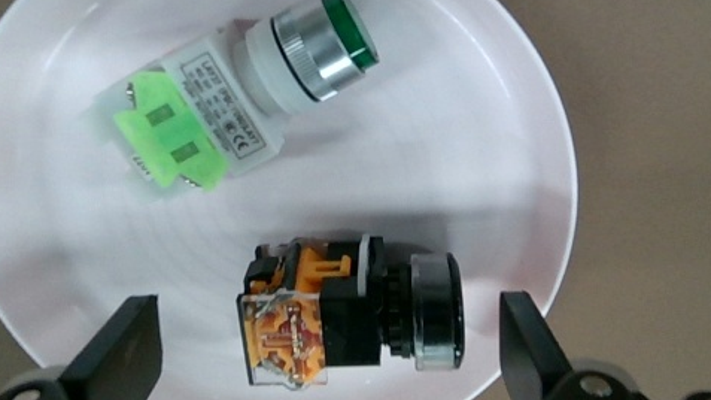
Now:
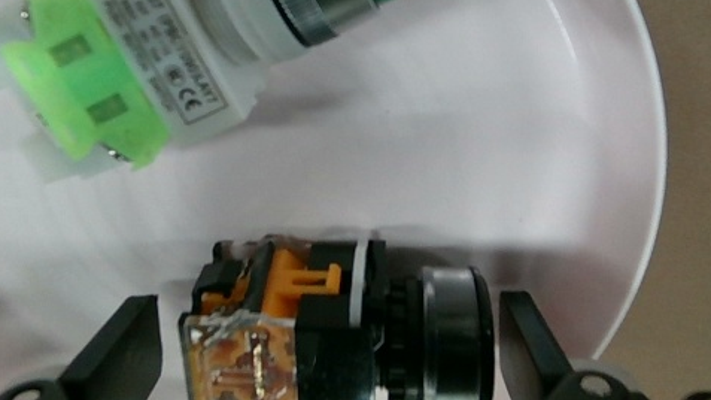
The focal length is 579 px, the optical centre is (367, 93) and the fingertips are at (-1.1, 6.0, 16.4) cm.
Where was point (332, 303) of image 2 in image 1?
[344, 282]
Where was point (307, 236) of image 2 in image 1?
[325, 237]
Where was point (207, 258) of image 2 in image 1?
[252, 257]
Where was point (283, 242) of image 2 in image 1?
[307, 243]
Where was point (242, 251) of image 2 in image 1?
[276, 251]
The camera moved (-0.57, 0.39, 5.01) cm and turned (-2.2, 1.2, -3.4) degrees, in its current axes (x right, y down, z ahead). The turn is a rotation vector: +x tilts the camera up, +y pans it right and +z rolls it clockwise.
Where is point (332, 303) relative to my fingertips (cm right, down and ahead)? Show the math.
In image 1: (344, 282)
Lens distortion: small
Corrected for the turn = (344, 282) rotated by (2.2, -1.2, 3.4) degrees = (322, 256)
Parallax in y = 256 - 303 = -47 px
Pixels from centre = 256 - 93 = 163 px
Depth = (focal length × move down - pixels from centre × move ahead) / parallax = (579 × 0.39 - 163 × 5.01) / (-47) = (225.81 - 816.63) / (-47) = -590.82 / (-47) = 12.6 cm
Right of the camera = (x - centre x) × depth / focal length = (332 - 367) × 12.6 / 579 = -0.8 cm
Down from the camera = (y - centre y) × depth / focal length = (303 - 93) × 12.6 / 579 = 4.6 cm
From the fingertips = (right, down, depth) - fingertips = (-0.8, 4.6, 12.6) - (-1.1, 6.0, 16.4) = (0.3, -1.4, -3.8) cm
Between the fingers? no
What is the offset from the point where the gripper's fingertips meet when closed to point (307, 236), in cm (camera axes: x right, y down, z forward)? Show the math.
In image 1: (325, 237)
Lens distortion: small
Corrected for the turn = (325, 237) rotated by (2.2, -1.2, 3.4) degrees = (305, 211)
Parallax in y = 211 - 236 = -25 px
Pixels from centre = 211 - 93 = 118 px
Depth = (focal length × move down - pixels from centre × move ahead) / parallax = (579 × 0.39 - 118 × 5.01) / (-25) = (225.81 - 591.18) / (-25) = -365.37 / (-25) = 14.6 cm
Right of the camera = (x - centre x) × depth / focal length = (307 - 367) × 14.6 / 579 = -1.5 cm
Down from the camera = (y - centre y) × depth / focal length = (236 - 93) × 14.6 / 579 = 3.6 cm
From the fingertips = (right, down, depth) - fingertips = (-1.5, 3.6, 14.6) - (-1.1, 6.0, 16.4) = (-0.4, -2.4, -1.8) cm
Between the fingers? no
